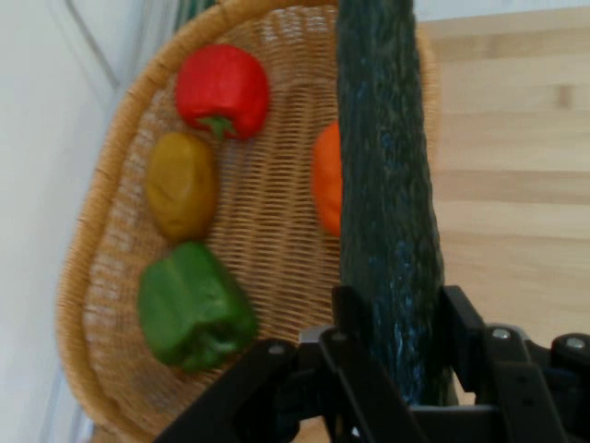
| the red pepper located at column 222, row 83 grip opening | 2.9 inches |
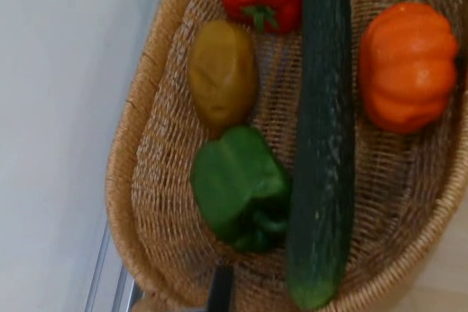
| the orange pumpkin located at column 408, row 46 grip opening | 2.4 inches |
